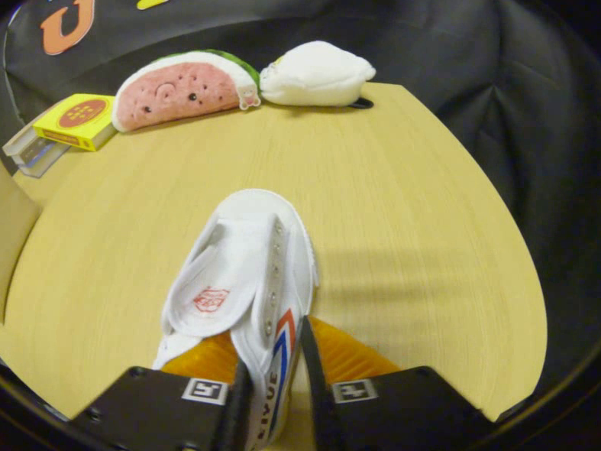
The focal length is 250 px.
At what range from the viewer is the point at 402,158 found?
0.978ft

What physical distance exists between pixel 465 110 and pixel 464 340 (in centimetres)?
86.6

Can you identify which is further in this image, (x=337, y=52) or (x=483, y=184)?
(x=337, y=52)

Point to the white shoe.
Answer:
[248, 267]

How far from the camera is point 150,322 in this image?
166 millimetres

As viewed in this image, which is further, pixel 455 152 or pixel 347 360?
pixel 455 152

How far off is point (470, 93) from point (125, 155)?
1007 mm

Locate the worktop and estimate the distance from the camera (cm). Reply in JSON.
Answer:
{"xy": [402, 183], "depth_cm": 26.4}

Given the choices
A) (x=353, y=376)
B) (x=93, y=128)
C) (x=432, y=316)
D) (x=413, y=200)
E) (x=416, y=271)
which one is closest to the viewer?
(x=353, y=376)

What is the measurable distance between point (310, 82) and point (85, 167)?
45.6cm

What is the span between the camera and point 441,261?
199 millimetres

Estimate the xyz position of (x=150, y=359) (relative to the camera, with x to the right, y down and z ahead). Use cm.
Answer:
(-12.0, 13.1, 14.4)

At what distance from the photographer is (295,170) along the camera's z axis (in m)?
0.28

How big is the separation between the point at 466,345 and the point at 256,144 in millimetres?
366

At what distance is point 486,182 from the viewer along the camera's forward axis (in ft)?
0.88

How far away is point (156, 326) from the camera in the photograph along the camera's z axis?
0.539ft

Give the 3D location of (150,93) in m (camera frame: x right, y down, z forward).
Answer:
(-0.263, -0.264, 0.313)

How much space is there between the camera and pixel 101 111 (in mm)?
363

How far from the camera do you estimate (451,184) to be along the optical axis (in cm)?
26.3
